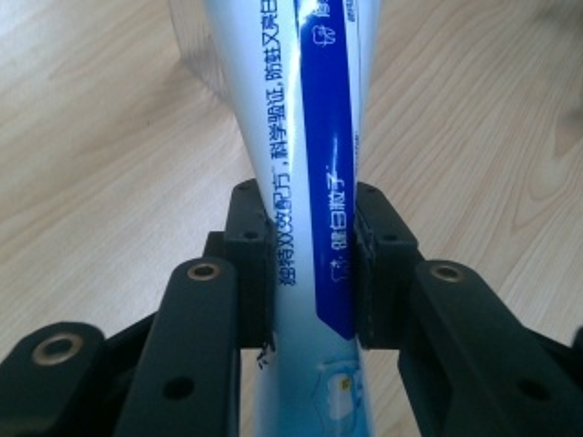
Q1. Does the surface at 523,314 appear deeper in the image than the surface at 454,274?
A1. yes

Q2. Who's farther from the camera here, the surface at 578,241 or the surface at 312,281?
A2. the surface at 578,241

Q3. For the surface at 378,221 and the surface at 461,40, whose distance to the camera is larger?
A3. the surface at 461,40

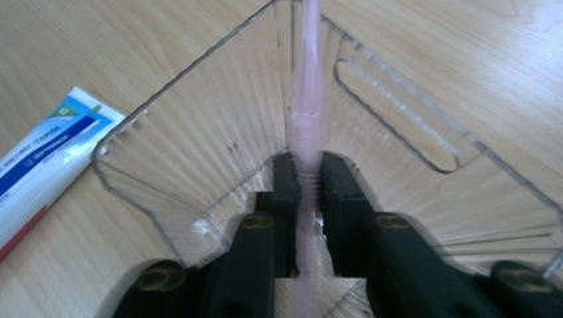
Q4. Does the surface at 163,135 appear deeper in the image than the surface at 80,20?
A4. no

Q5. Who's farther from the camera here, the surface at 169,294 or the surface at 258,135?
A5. the surface at 258,135

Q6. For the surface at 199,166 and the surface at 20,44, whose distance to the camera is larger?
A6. the surface at 20,44

